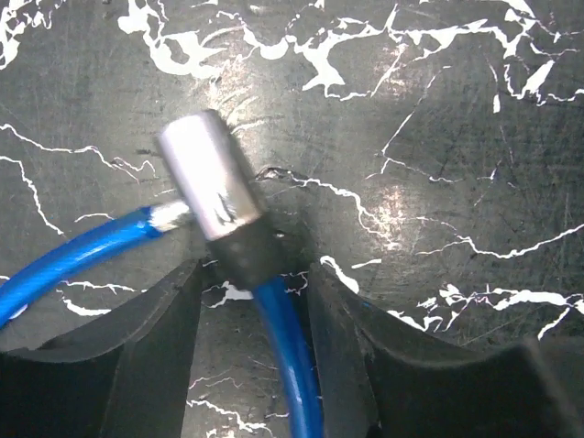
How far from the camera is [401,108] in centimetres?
14.9

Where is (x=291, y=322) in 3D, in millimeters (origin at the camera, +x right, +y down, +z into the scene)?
(-1, 38, 146)

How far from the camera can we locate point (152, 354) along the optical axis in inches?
3.21

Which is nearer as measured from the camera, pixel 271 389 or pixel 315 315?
pixel 315 315

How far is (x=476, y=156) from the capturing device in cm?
15.2

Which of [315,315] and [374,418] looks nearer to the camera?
[374,418]

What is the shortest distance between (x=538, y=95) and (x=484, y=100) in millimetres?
19

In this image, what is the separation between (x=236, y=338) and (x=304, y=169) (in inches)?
2.79

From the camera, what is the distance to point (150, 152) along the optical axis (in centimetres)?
14.5

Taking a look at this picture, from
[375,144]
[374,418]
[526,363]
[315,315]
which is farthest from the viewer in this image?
[375,144]

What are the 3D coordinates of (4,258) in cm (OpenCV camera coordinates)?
(-11.4, 1.6, 14.6)

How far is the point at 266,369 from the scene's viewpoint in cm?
15.6

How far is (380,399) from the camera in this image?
63 millimetres

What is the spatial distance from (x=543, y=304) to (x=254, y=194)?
11.8 centimetres

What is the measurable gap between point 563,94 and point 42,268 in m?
0.20

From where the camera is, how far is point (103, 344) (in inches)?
2.77

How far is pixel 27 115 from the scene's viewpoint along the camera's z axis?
0.14 metres

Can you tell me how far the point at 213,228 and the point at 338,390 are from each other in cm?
6.6

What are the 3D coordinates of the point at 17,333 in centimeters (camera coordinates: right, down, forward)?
(-11.1, 4.7, 15.0)

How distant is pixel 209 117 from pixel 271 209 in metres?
0.04

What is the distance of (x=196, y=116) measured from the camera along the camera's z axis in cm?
13.3

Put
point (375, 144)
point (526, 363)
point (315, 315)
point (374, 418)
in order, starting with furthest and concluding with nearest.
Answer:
point (375, 144), point (315, 315), point (374, 418), point (526, 363)

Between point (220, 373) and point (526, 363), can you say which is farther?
point (220, 373)
